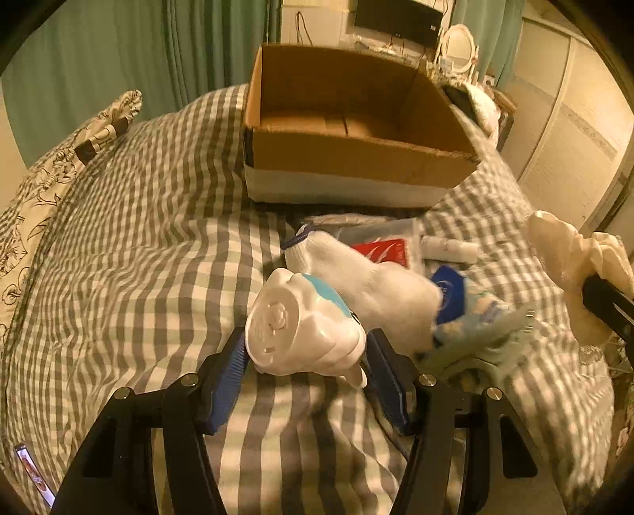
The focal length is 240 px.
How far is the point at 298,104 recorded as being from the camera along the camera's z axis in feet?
0.935

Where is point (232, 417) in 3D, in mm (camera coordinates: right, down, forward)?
(-35, 70, 96)

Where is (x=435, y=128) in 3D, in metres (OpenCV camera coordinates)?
(0.152, -0.170, 0.226)

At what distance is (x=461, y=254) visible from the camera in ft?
0.643

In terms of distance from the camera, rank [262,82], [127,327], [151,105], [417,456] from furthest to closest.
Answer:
1. [151,105]
2. [262,82]
3. [127,327]
4. [417,456]

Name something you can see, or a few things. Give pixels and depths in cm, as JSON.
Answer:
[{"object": "white sock", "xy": [373, 285], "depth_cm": 15.0}, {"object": "cardboard box", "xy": [353, 131], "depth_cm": 29.2}, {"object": "small white tube", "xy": [450, 250], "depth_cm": 20.1}, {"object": "checked bed cover", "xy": [139, 254], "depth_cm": 21.0}, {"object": "white plastic figurine", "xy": [303, 331], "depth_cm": 9.2}, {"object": "red-printed packet", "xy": [386, 252], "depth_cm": 17.7}]

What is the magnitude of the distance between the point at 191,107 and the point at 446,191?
1.213ft

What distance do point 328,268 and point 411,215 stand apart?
0.156m

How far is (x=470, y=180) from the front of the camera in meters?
0.252

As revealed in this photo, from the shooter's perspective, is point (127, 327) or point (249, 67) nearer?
point (127, 327)

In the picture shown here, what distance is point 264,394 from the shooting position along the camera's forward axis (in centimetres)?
11.2

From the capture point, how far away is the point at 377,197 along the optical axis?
21.5 centimetres

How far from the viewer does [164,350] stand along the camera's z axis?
0.126 metres

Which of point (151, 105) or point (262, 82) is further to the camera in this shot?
point (151, 105)

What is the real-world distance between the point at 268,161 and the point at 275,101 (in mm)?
186

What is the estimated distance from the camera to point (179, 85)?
1372mm

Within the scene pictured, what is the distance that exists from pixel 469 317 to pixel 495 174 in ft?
0.870

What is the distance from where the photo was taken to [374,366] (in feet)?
0.319
